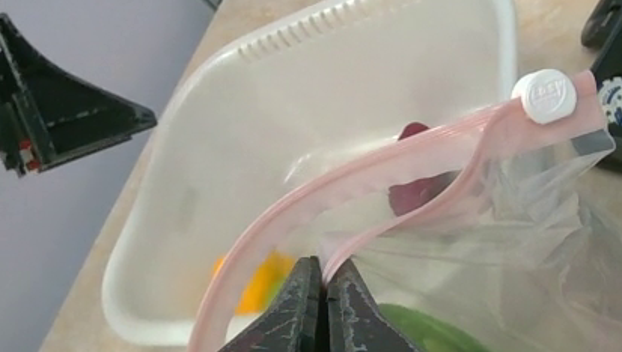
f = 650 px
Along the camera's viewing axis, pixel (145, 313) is 20.8 in out.
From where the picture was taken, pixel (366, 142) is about 25.2 in away.
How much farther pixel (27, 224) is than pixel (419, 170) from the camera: 26.5 in.
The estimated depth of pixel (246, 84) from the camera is 24.4 in.
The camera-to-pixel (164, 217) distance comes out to 23.0 in.
